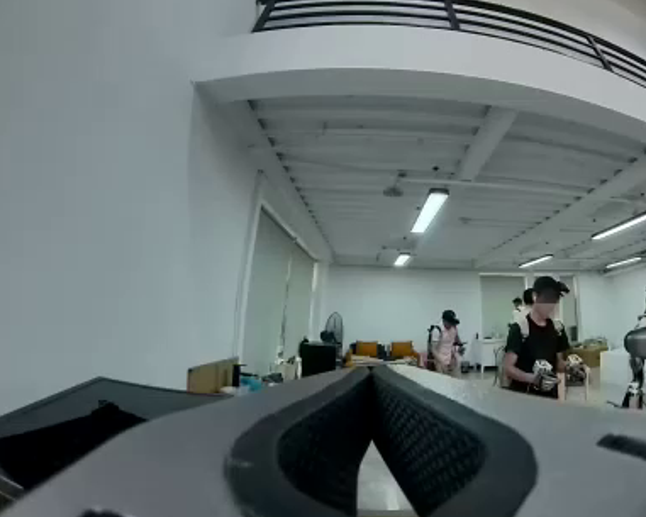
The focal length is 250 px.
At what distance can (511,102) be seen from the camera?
3.685 feet

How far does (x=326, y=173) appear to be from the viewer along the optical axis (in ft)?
9.310

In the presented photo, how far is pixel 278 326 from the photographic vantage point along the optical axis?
3.916m

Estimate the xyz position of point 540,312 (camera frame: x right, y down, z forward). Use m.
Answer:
(1.445, 0.400, 1.360)

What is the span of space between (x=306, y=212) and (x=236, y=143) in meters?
1.948

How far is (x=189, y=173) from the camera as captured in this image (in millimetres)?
1499

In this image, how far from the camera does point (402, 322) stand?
503.0cm

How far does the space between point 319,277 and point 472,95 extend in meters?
4.555

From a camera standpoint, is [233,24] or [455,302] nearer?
[233,24]

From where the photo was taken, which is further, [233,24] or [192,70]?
[233,24]

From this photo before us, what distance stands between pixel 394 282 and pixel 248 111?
4.257 m

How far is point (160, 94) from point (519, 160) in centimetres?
293.2

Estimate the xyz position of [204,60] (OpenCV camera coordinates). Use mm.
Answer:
(-822, -1262, 1366)

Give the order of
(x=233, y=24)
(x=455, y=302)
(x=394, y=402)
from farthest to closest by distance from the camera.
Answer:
(x=455, y=302) → (x=233, y=24) → (x=394, y=402)

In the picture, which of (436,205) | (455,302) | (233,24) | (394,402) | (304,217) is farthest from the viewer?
(455,302)

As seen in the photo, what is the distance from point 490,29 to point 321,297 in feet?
16.393

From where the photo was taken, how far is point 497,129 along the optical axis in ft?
4.728

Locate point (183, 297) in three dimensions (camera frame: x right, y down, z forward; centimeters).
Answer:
(-87.0, 24.8, 155.0)

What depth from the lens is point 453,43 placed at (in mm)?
1097

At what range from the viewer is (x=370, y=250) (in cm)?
527.7

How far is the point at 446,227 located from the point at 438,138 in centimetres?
238.4

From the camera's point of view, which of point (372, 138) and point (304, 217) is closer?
point (372, 138)

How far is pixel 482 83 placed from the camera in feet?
3.514
